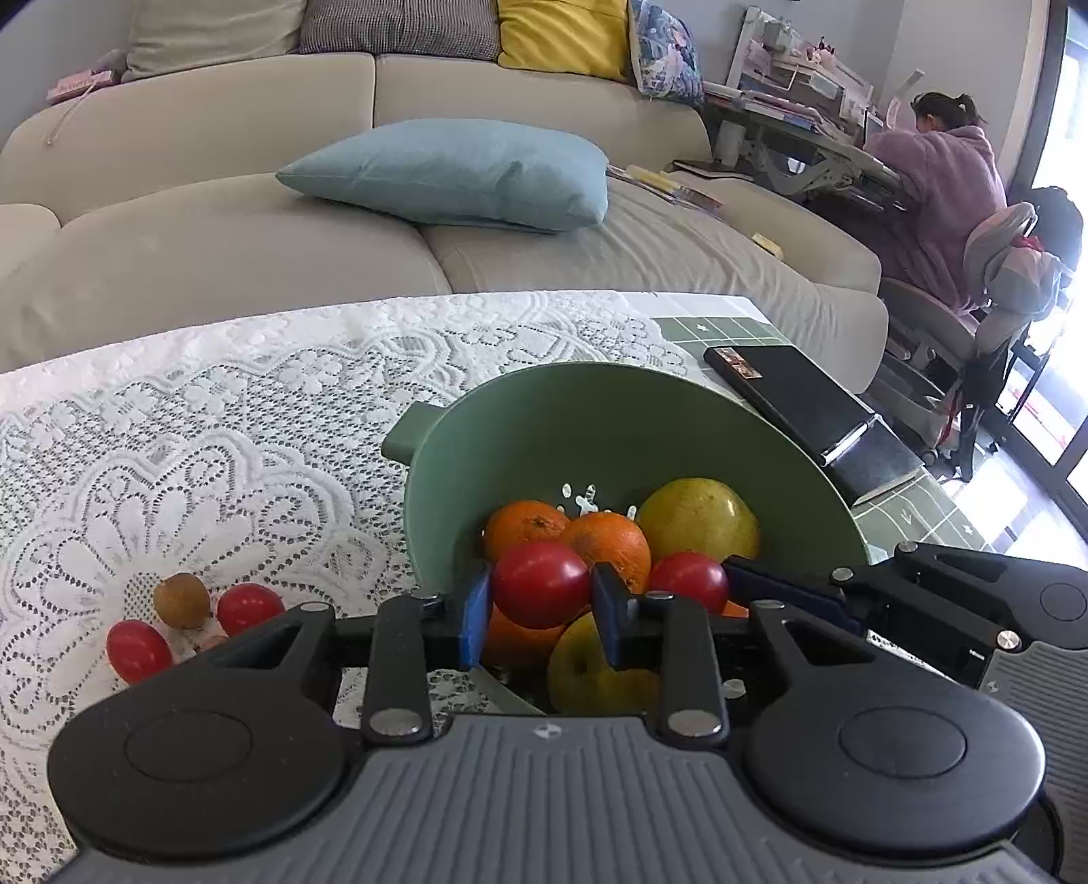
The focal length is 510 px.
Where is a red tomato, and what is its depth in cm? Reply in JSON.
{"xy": [541, 593], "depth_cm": 13.6}
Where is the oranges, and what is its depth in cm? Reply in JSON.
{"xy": [606, 545], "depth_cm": 20.3}
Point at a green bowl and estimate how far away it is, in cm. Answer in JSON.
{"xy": [613, 422], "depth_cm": 27.2}
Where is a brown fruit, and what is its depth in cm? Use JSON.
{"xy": [181, 600], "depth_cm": 17.6}
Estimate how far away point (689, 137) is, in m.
1.242
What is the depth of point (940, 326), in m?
1.105
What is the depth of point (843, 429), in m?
0.401
